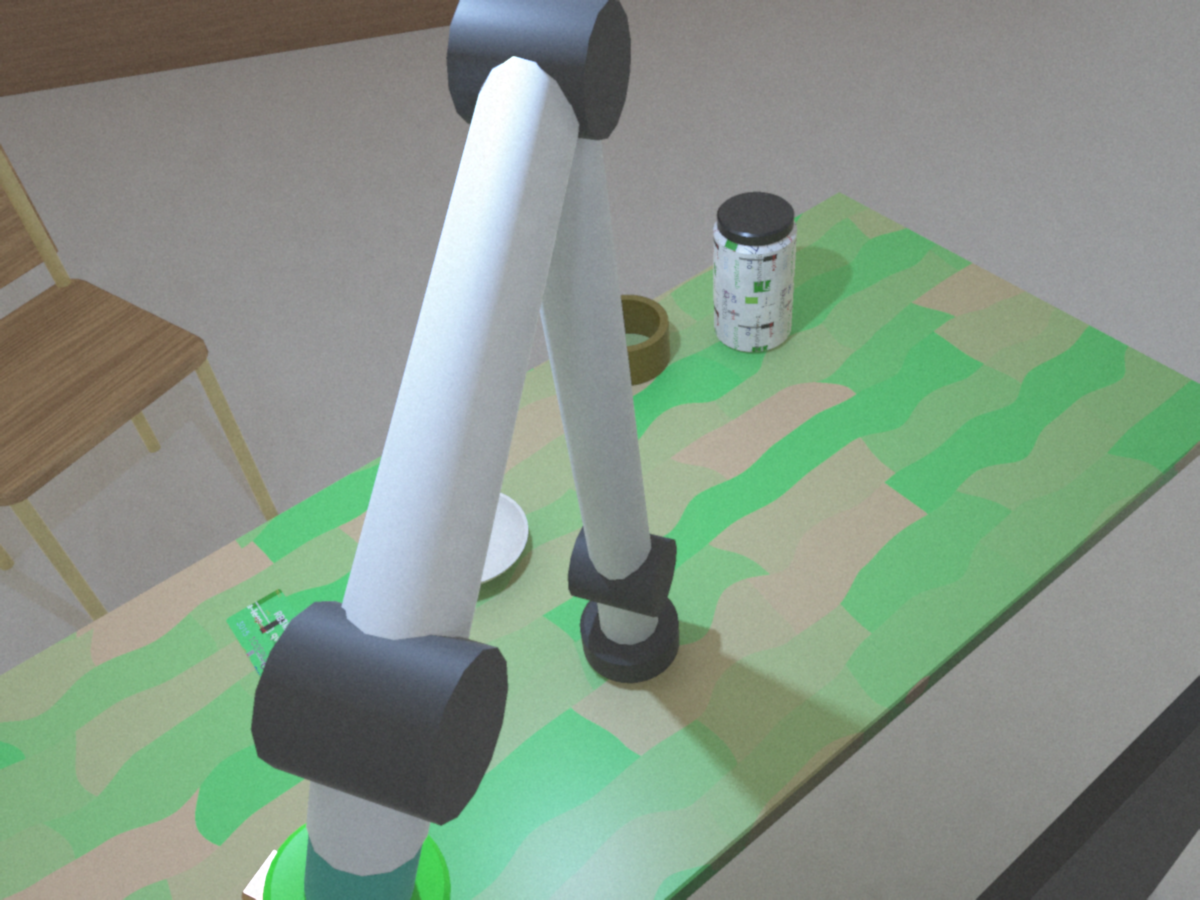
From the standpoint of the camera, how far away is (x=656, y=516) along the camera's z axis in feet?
3.322

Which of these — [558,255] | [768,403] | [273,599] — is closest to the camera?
[558,255]

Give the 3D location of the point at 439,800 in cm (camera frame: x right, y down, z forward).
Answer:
(-5.4, 11.8, 36.4)

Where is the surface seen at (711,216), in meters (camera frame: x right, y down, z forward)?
(0.293, -0.613, 2.843)

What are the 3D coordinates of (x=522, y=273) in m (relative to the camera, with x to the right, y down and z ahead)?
(-0.032, -0.072, 0.444)

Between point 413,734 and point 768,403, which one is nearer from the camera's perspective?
point 413,734

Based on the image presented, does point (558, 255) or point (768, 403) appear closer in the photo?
point (558, 255)

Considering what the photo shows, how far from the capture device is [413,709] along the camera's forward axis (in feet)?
1.160

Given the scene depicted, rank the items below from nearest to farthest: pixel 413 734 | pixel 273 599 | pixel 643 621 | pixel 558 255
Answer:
pixel 413 734, pixel 558 255, pixel 643 621, pixel 273 599

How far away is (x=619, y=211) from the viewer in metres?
2.893

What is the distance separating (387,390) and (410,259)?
497mm

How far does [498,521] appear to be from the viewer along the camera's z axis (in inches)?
39.91

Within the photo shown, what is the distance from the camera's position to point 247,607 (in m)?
0.977

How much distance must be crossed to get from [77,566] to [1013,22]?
3112 mm

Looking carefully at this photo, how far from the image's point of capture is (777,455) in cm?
105.3

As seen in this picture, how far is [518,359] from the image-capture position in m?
0.435

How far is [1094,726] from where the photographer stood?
5.815 feet

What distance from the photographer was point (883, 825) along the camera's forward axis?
1688 millimetres

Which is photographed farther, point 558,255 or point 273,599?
point 273,599

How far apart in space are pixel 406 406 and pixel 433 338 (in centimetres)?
3.0

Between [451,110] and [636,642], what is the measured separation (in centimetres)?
278.4

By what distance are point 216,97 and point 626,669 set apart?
3222mm

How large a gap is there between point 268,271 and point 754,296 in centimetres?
204.0
